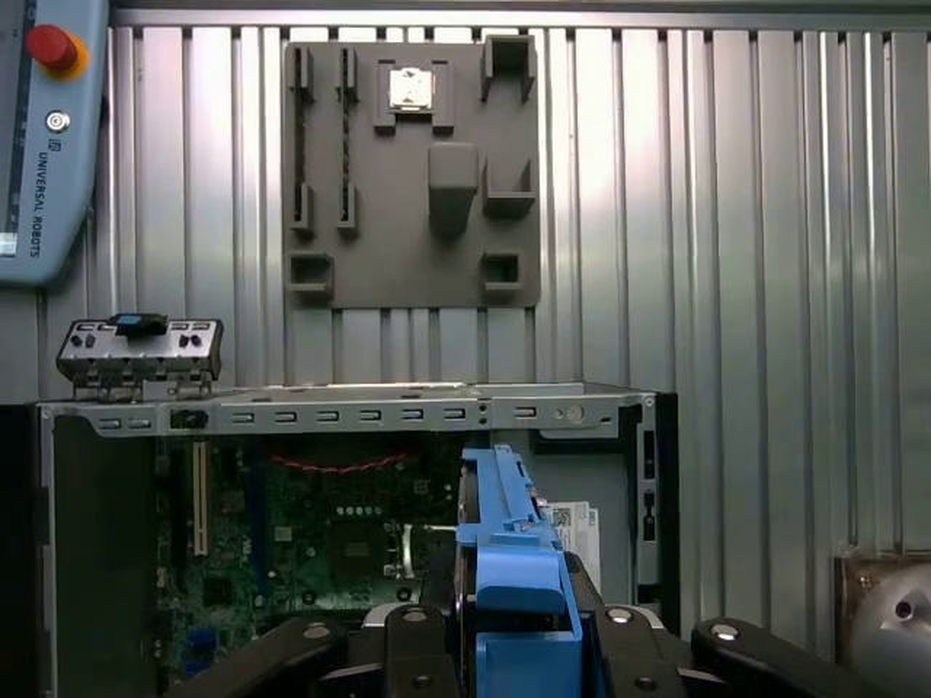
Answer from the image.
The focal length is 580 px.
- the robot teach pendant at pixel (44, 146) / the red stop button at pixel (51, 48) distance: 68 millimetres.
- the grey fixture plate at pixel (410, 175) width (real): 200 millimetres.
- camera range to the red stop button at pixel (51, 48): 410 millimetres.
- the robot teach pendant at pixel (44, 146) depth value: 426 millimetres.
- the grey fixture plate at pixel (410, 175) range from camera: 466 millimetres.
